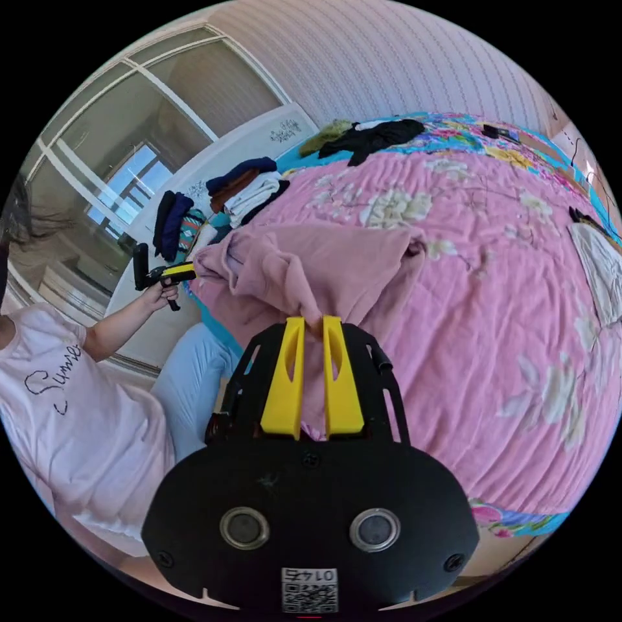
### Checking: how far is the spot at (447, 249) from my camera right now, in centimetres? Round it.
26 centimetres

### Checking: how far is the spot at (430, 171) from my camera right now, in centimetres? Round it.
38 centimetres

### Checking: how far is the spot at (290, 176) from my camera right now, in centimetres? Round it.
88 centimetres

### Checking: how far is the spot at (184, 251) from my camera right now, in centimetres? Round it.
83 centimetres

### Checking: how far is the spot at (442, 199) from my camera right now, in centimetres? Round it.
32 centimetres

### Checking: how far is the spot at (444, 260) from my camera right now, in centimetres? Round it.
26 centimetres

